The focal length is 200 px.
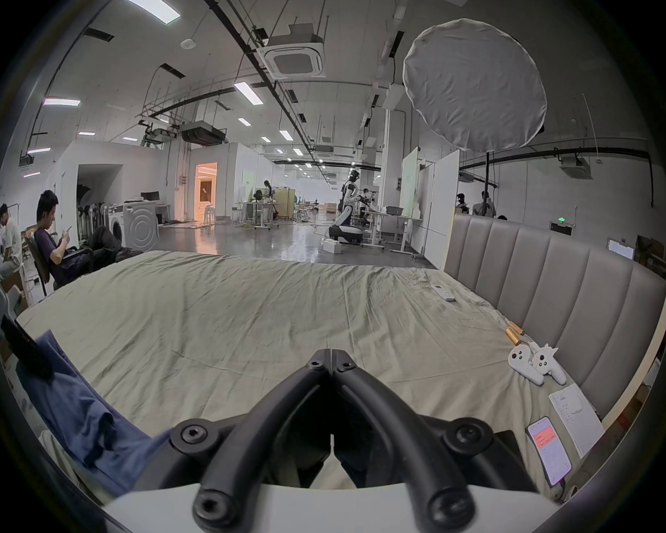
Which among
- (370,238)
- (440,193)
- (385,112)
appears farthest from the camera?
(385,112)

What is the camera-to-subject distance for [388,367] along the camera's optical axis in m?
0.377

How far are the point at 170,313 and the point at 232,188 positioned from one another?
7.061m

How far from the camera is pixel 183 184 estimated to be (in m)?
5.697

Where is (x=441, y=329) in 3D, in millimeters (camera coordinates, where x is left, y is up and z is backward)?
(-319, -184, -515)

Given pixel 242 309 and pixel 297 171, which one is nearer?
pixel 242 309

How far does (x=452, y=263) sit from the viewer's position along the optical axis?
97.7cm

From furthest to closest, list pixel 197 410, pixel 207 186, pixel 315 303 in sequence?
pixel 207 186 → pixel 315 303 → pixel 197 410

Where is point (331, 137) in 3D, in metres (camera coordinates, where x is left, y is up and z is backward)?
(0.046, 5.082, -6.797)

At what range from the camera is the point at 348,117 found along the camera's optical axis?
6.021m

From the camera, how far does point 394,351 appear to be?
0.428 metres

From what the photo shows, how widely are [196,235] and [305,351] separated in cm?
517.9

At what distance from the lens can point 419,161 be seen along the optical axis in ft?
11.893

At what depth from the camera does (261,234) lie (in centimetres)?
470.5

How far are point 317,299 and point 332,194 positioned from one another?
6.943 metres

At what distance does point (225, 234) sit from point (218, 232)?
488 millimetres

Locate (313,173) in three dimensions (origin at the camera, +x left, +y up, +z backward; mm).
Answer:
(707, 3420, -6867)

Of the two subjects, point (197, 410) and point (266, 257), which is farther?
point (266, 257)

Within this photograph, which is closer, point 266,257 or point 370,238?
point 266,257

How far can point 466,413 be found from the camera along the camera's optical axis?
242 mm

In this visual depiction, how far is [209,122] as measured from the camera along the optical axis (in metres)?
4.950

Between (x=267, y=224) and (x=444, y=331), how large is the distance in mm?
5843

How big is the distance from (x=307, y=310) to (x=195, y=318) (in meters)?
0.328
